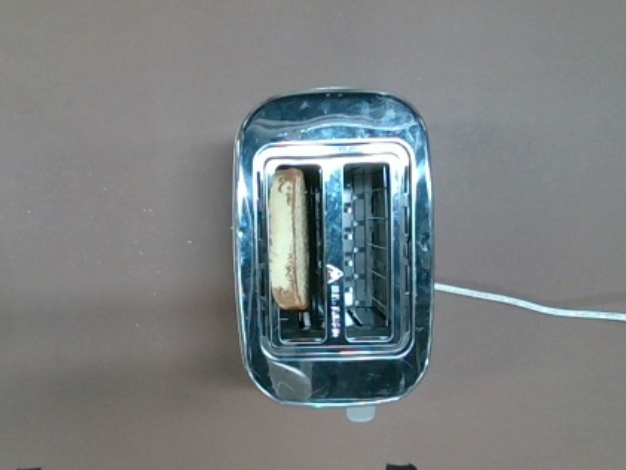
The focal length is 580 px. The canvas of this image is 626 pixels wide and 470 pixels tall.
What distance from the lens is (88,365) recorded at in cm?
62.0

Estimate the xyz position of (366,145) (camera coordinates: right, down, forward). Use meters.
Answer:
(0.039, -0.067, 0.446)

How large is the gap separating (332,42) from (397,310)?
0.313 m

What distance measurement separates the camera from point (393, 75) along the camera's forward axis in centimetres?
63.0

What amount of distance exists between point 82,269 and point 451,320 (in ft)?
1.347

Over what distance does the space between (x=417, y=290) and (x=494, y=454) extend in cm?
30.7

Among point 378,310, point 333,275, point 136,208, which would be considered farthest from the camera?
point 136,208

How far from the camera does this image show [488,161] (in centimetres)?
63.9

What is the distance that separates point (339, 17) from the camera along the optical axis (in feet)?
2.047

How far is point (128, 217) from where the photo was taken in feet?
2.027

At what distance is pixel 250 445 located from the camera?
25.02 inches

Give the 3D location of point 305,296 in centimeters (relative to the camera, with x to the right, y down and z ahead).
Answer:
(-0.6, 4.9, 45.2)

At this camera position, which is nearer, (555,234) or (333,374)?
(333,374)

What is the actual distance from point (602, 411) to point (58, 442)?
613 millimetres

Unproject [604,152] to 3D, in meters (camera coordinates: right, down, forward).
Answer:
(0.307, -0.086, 0.646)

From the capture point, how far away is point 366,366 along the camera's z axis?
0.453 meters

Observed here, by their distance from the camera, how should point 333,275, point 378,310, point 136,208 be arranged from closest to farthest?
point 333,275
point 378,310
point 136,208

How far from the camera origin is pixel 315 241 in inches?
18.55

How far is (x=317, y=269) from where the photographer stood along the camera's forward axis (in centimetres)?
47.4

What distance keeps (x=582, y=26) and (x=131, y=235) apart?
1.726ft

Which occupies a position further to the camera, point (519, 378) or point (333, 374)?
point (519, 378)

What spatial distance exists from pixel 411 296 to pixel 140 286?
1.028 ft

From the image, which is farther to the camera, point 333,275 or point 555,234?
point 555,234
